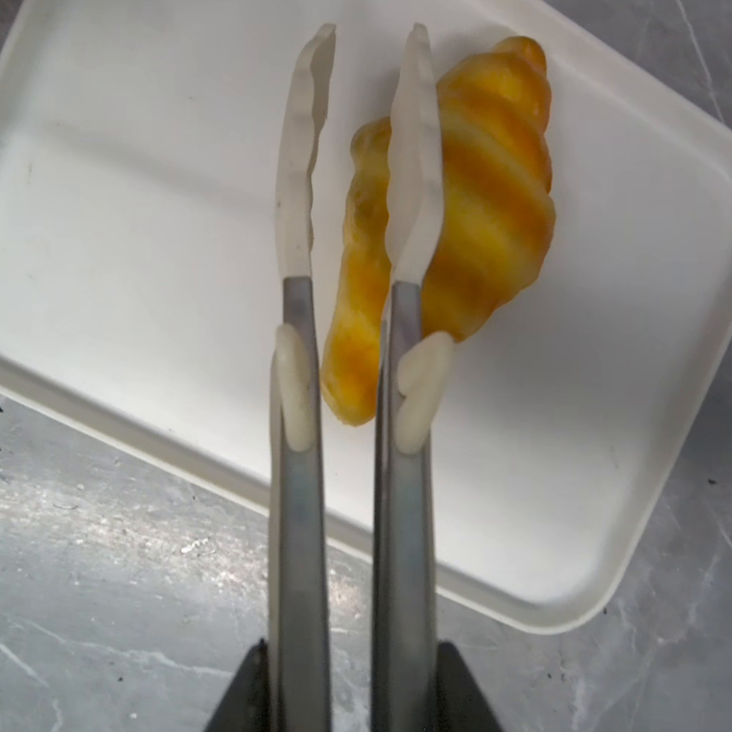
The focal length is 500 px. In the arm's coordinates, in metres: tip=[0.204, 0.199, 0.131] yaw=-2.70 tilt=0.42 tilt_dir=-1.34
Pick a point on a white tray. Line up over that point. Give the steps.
White tray: pixel (106, 184)
Going straight down, the gripper lands at: (344, 667)
Gap right in the image ≈ -0.081 m
Gap up in the image ≈ 0.117 m
Image right, in the arm's axes = (cos(yaw), sin(yaw)) = (cos(-2.70), sin(-2.70)) = (-0.904, -0.427)
Image up, in the arm's axes = (-sin(yaw), cos(yaw)) = (0.427, -0.904)
Move = gap right * image right + gap up * image up = -0.081 * (-0.904, -0.427) + 0.117 * (0.427, -0.904) = (0.123, -0.071) m
Target = tip + move = (0.204, 0.199) + (0.123, -0.071) = (0.327, 0.128) m
Length of the move = sqrt(0.123^2 + (-0.071)^2) = 0.142 m
Lined up already (within 0.02 m)? 0.142 >= 0.02, so no
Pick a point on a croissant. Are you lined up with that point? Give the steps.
Croissant: pixel (468, 208)
Going straight down, the gripper lands at: (344, 667)
Gap right in the image ≈ 0.047 m
Gap up in the image ≈ 0.099 m
Image right, in the arm's axes = (cos(yaw), sin(yaw)) = (cos(-2.70), sin(-2.70)) = (-0.904, -0.427)
Image up, in the arm's axes = (-sin(yaw), cos(yaw)) = (0.427, -0.904)
Move = gap right * image right + gap up * image up = 0.047 * (-0.904, -0.427) + 0.099 * (0.427, -0.904) = (0.000, -0.110) m
Target = tip + move = (0.204, 0.199) + (0.000, -0.110) = (0.204, 0.089) m
Length of the move = sqrt(0.000^2 + (-0.110)^2) = 0.110 m
Lined up (within 0.02 m)? 0.110 >= 0.02, so no
